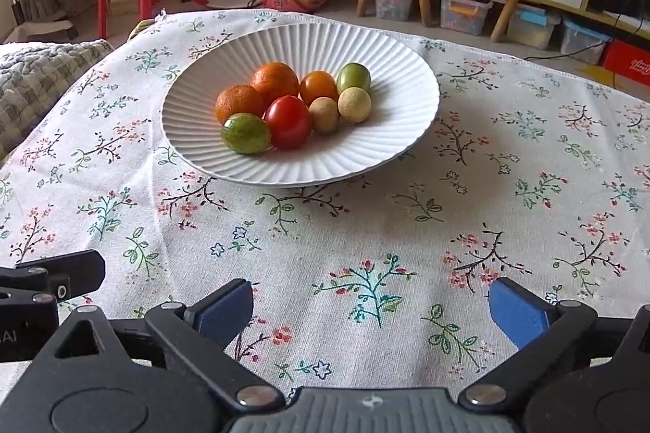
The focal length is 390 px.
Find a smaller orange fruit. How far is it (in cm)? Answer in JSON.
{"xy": [317, 87], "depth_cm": 28.9}
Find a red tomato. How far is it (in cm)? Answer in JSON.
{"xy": [287, 121], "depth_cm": 25.4}
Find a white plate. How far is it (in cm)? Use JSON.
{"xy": [404, 129], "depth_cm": 25.5}
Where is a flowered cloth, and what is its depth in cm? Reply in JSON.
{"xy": [530, 213], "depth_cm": 25.5}
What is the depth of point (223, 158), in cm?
23.6
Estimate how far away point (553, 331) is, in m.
0.075
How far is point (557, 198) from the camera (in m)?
0.265
